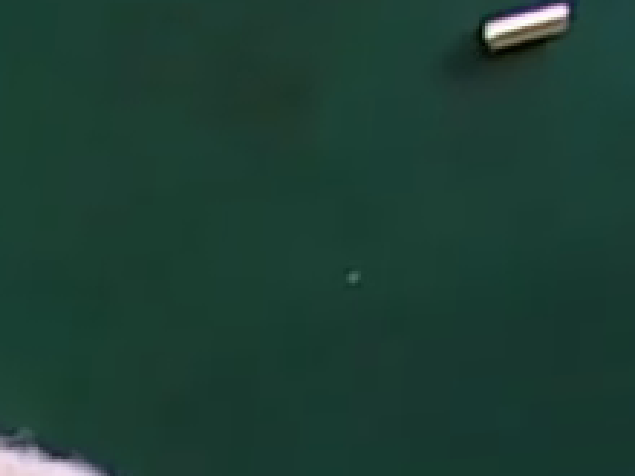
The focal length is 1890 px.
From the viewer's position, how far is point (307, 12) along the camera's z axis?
28.8cm

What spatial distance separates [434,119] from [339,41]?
0.02 metres

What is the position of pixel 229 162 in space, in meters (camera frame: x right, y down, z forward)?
(-0.013, -0.011, 0.284)

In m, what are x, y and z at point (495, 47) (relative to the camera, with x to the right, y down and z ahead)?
(0.026, -0.029, 0.292)

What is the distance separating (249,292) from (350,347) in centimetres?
1.8

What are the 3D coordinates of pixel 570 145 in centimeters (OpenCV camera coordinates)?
(3.8, -1.4, 29.7)

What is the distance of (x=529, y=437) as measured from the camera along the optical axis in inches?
11.63

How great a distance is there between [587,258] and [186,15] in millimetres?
72

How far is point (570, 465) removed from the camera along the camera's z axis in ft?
0.97

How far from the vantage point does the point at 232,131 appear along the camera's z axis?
0.932 feet

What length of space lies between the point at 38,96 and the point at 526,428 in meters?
0.09

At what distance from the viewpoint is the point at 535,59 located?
296 millimetres

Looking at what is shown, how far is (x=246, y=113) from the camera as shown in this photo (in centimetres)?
28.5

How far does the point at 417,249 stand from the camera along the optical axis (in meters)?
0.29

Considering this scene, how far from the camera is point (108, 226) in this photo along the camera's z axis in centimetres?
27.9

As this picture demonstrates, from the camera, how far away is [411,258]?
0.29m

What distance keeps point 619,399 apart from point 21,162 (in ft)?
0.33

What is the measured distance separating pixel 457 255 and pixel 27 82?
0.07 metres
